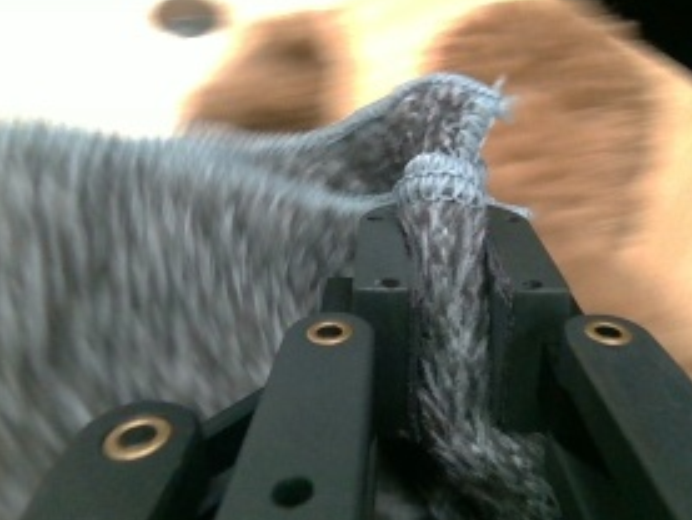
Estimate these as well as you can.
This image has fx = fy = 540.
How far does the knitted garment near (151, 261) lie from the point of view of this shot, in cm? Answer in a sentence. From where the picture was taken, the knitted garment near (151, 261) is about 12.5 centimeters away.
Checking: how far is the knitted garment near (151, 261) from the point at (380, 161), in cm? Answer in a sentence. The estimated distance from the point at (380, 161) to the knitted garment near (151, 261) is 5.9 centimeters.
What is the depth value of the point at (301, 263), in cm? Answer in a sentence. From where the picture was taken, the point at (301, 263) is about 12.6 centimeters away.
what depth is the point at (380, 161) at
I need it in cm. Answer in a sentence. In camera coordinates, the point at (380, 161) has a depth of 13.8 centimeters.
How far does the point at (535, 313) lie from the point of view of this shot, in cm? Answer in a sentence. Measured from the camera, the point at (535, 313) is 8.1 centimeters away.
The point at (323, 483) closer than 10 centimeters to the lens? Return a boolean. True
